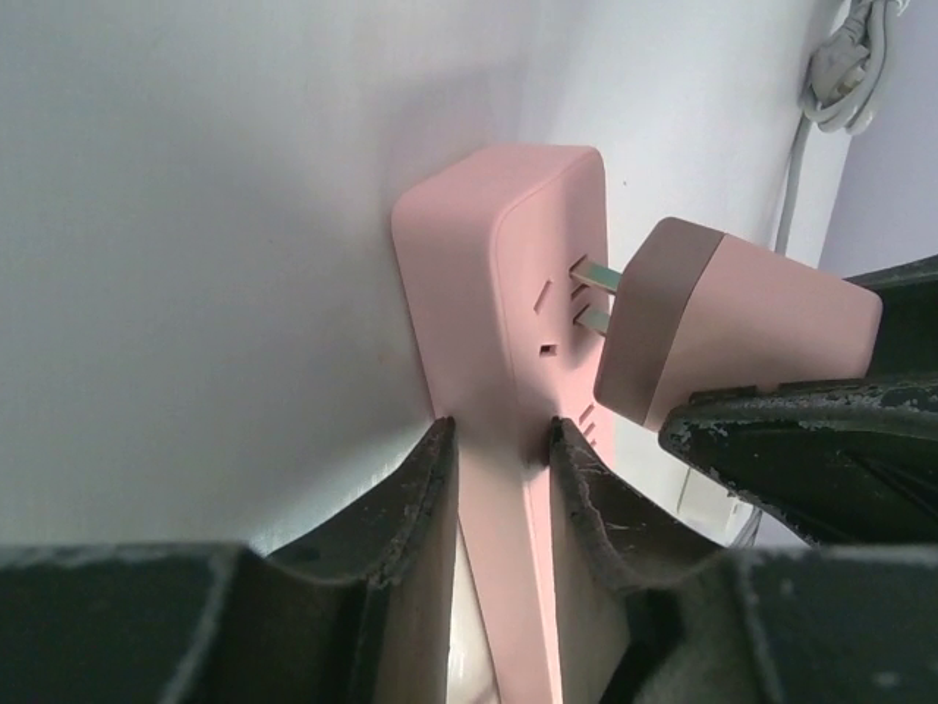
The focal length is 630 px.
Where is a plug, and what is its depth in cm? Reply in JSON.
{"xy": [729, 319], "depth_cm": 11.4}
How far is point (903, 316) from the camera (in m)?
0.121
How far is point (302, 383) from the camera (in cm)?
11.7
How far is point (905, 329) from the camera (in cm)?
12.2
